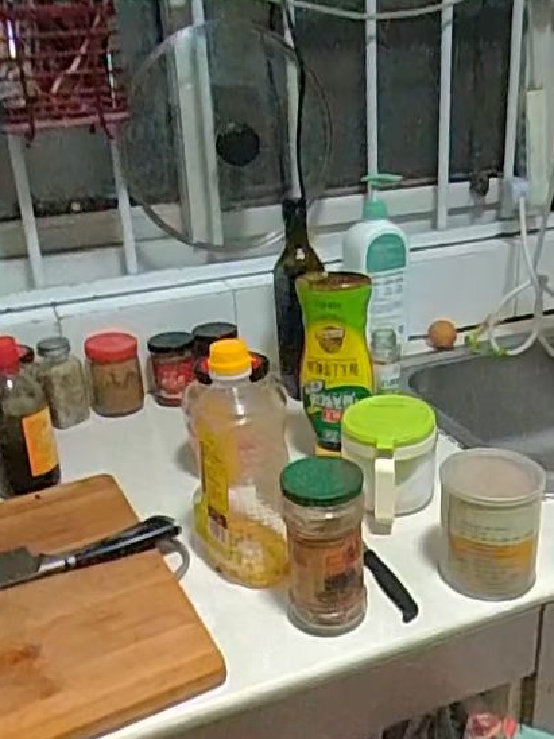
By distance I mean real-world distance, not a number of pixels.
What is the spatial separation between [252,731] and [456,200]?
0.941 metres

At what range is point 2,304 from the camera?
1.068 m

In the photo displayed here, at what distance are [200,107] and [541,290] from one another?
613 mm

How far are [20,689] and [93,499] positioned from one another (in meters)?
0.284

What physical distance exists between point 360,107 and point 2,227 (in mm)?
650

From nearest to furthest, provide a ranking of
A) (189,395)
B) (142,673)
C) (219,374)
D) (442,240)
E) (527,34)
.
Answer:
(142,673), (219,374), (189,395), (527,34), (442,240)

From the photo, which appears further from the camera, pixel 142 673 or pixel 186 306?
pixel 186 306

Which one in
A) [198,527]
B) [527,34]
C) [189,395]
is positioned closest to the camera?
[198,527]

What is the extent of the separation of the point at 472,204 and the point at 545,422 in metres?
0.406

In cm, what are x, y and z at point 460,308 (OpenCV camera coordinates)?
(31.8, -10.6, 130.3)

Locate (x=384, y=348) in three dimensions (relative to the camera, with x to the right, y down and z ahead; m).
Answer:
(0.138, -0.027, 0.960)

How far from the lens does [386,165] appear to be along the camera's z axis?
1600 millimetres

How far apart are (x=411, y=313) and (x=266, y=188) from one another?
1.040 feet

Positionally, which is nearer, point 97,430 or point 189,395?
point 189,395

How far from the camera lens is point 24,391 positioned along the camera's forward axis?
85.7cm

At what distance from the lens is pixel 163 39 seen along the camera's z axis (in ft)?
3.603

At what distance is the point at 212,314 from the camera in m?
1.149

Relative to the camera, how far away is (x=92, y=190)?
3.565ft

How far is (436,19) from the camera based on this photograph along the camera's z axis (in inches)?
43.13

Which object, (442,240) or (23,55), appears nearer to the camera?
(23,55)

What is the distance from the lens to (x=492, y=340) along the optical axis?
1.198 m

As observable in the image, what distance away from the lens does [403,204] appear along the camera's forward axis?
1285mm

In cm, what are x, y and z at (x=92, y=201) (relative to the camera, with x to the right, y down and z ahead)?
(-27.1, -24.7, 111.2)
